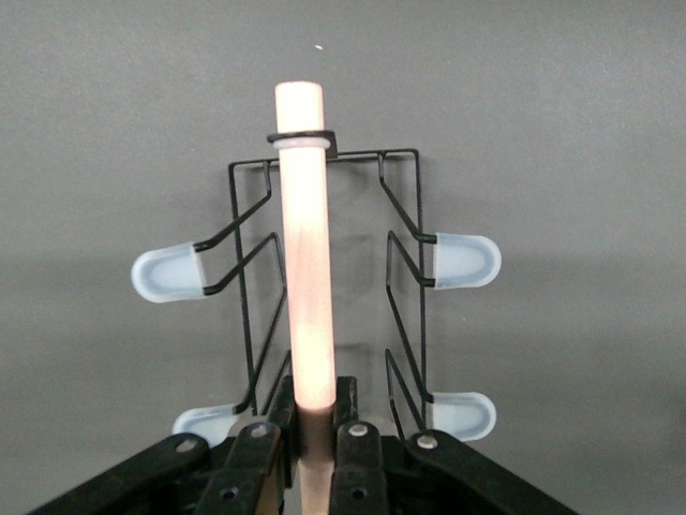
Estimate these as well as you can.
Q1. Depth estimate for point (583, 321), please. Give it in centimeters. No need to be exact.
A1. That's 33 centimeters.

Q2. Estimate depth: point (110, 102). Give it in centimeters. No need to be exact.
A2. Estimated at 29 centimeters.

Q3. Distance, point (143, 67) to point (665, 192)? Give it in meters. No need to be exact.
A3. ~0.39 meters

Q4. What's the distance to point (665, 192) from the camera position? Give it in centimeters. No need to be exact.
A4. Close to 31 centimeters.

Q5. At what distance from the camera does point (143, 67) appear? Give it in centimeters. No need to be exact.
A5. About 29 centimeters from the camera.

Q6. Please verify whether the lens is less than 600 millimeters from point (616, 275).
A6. yes

